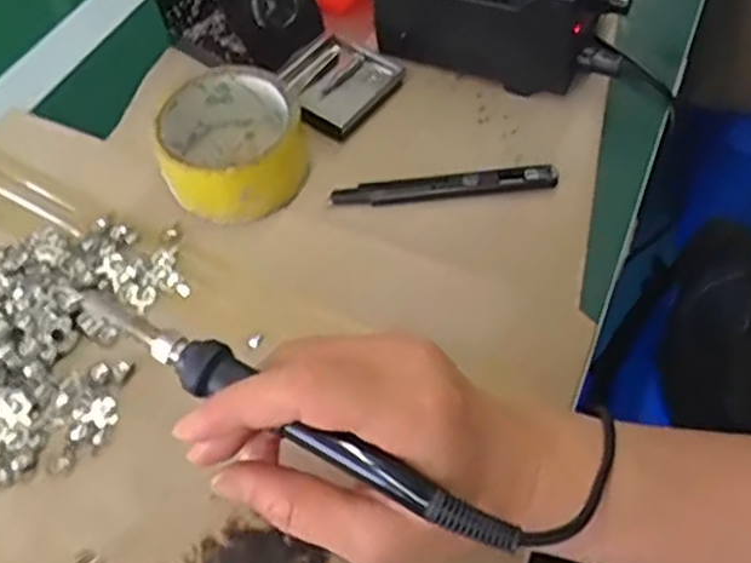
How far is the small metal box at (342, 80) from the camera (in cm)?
52.1
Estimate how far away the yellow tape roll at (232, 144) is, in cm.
46.6
